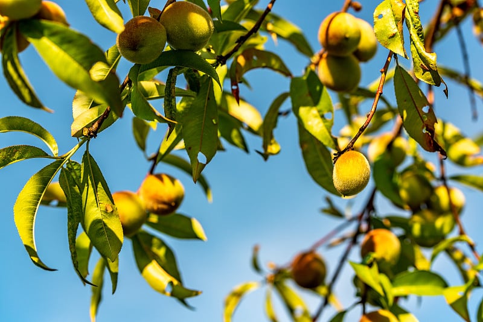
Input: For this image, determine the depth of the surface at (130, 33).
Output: 70.7 centimeters
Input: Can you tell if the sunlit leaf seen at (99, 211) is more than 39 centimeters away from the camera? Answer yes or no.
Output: yes
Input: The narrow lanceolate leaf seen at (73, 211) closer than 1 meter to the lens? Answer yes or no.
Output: yes
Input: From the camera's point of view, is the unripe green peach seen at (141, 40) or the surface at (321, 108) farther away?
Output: the surface at (321, 108)
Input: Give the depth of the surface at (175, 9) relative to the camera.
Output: 75.4 centimeters
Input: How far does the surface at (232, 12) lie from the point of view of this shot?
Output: 98.2 centimeters
